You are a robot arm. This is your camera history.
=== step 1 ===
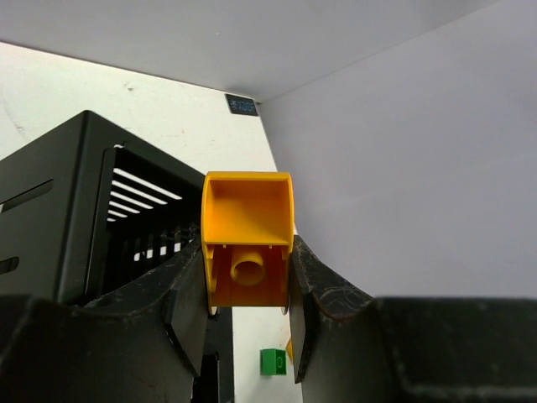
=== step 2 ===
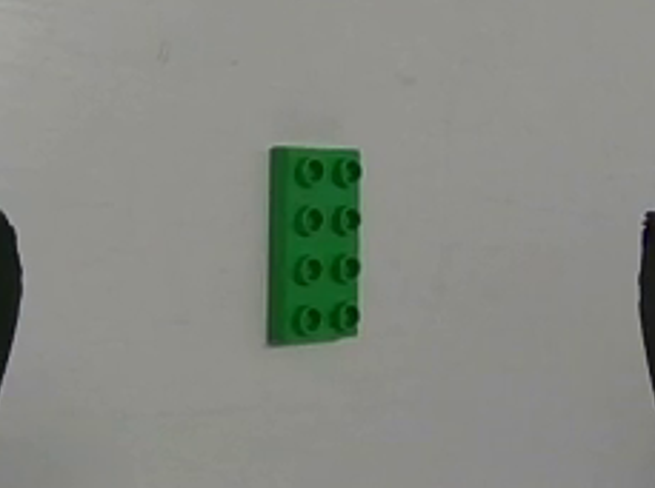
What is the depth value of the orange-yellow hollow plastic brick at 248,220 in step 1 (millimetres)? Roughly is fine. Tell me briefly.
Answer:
Looks like 125 mm.
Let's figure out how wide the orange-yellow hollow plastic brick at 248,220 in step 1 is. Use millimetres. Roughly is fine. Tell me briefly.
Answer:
roughly 33 mm
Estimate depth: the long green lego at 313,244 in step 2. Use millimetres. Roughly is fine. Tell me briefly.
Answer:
Looks like 370 mm.
